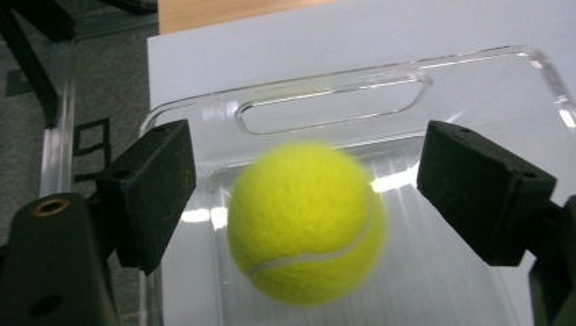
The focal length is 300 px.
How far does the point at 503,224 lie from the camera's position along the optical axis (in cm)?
7.1

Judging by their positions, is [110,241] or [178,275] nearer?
[110,241]

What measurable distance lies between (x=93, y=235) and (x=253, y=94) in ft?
0.26

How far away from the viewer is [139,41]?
1061 mm

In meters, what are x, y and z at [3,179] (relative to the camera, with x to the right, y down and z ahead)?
(-0.905, 0.053, 0.931)

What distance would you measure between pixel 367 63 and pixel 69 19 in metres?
1.30

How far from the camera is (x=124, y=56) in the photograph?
1046mm

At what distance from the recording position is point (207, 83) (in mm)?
209

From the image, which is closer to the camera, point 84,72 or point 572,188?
point 572,188

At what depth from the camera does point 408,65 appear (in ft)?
0.39

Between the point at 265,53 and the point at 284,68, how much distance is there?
0.02m

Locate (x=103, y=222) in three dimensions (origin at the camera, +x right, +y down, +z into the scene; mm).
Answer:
(-44, 14, 71)

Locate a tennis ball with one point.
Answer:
(306, 224)

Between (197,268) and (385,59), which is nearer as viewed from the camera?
(197,268)

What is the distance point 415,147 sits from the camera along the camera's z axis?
18.3cm

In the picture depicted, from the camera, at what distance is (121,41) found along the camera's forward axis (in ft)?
3.50

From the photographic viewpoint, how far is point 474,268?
0.524ft

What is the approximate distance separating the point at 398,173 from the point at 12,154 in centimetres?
124.2
